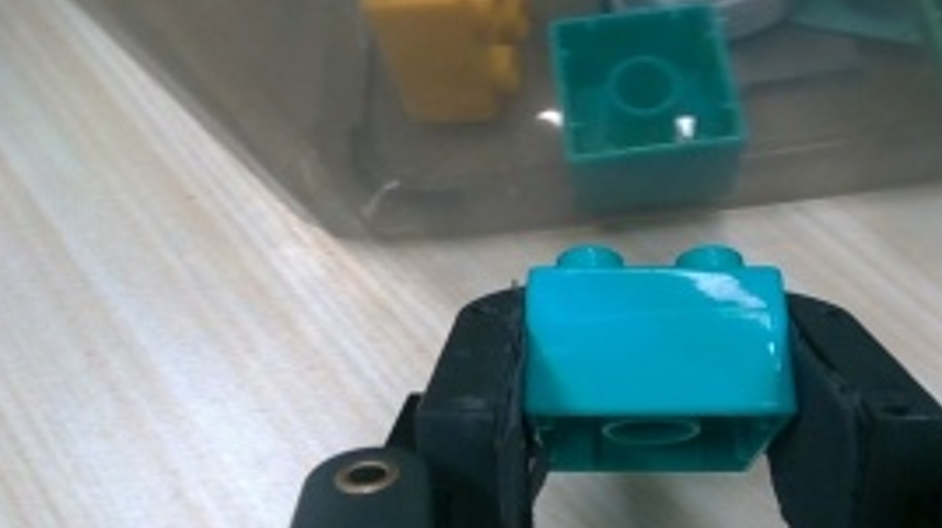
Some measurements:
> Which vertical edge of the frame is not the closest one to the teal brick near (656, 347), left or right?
Left
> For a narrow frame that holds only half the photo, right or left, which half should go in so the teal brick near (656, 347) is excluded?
Left
